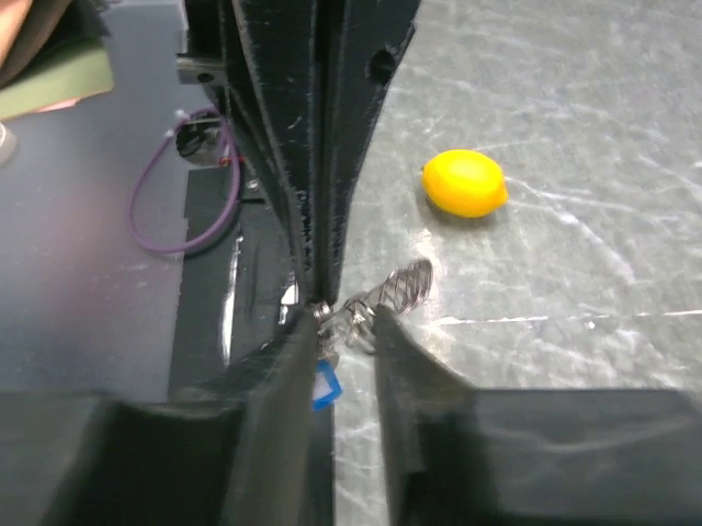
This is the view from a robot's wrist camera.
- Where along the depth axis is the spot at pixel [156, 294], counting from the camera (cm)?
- It's about 43.9 centimetres away.
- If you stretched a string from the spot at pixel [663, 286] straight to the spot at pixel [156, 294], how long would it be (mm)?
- 520 millimetres or so.
